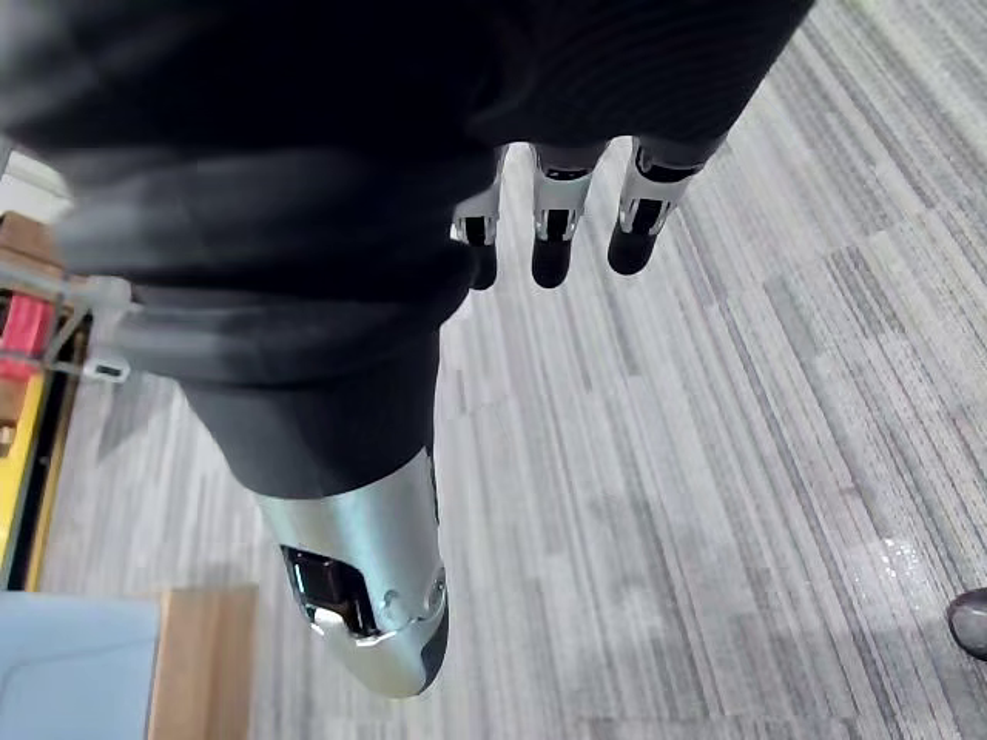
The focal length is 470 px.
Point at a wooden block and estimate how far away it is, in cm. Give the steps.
Location: (204, 671)
Edges: (157, 660), (251, 665)
Span in pixels = √((251 - 157)² + (665 - 660)²) = 94 px
Real span ≈ 19.0 cm
Depth = focal length × real span / span in pixels = 470 × 19.0 / 94 = 95.0 cm
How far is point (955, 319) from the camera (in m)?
0.481
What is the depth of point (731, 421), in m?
0.585
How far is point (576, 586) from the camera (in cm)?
67.0
